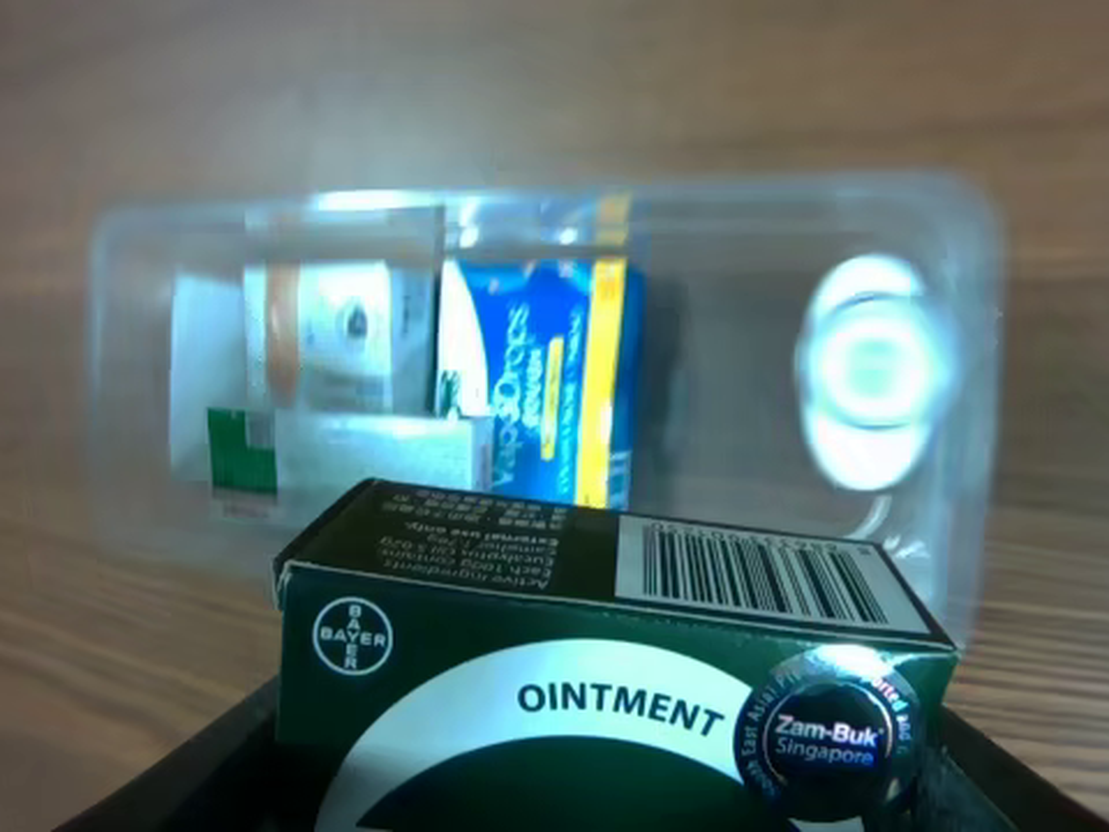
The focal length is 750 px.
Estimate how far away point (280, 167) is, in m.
0.381
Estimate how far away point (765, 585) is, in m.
0.078
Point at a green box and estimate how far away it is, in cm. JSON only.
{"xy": [571, 669], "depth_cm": 7.0}
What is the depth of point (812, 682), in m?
0.070
